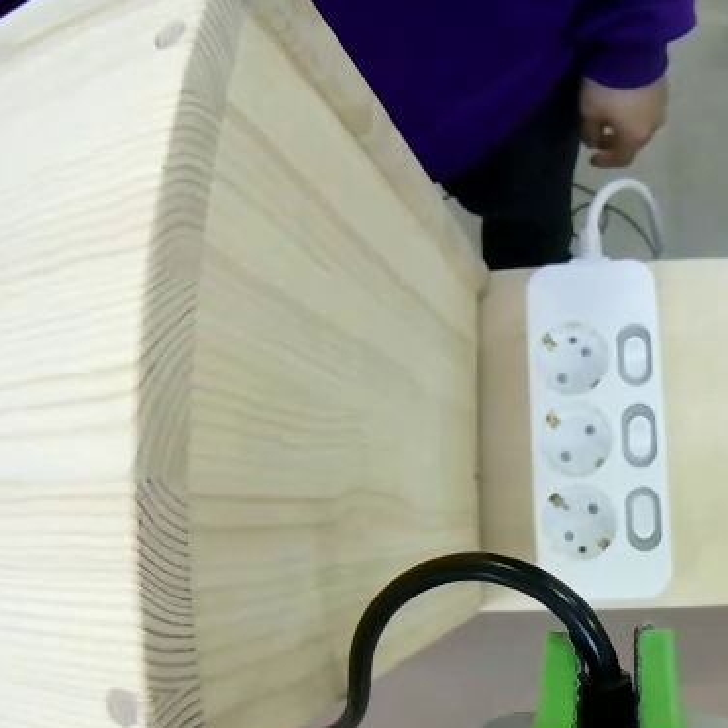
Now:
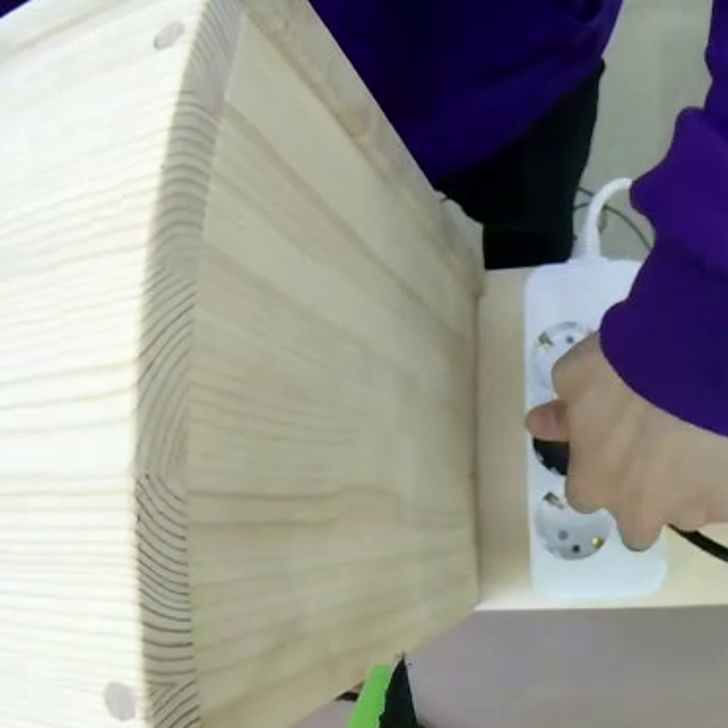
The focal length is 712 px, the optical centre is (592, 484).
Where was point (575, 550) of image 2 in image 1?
[582, 550]
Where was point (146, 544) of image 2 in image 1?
[147, 549]
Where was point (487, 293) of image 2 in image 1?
[490, 293]
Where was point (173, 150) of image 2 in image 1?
[175, 150]
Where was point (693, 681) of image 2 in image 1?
[698, 683]
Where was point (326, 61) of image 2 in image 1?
[329, 61]
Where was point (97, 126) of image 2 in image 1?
[97, 126]
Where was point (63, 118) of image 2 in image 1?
[63, 118]
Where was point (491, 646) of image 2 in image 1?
[495, 648]
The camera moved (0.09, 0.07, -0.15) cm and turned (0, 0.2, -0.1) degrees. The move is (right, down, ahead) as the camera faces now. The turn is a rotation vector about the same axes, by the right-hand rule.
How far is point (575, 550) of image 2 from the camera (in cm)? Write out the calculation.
In image 1: (582, 550)
Lens distortion: small
Without the rotation = (582, 550) rotated by (0, -0.2, 0.1) degrees = (579, 550)
Parallax in x = 579 − 575 = 4 px, too small to triangulate
Depth ≈ 35.6 cm
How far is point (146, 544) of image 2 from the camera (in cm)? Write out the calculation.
In image 1: (147, 549)
Lens distortion: too large to triangulate
Depth ≈ 11.5 cm
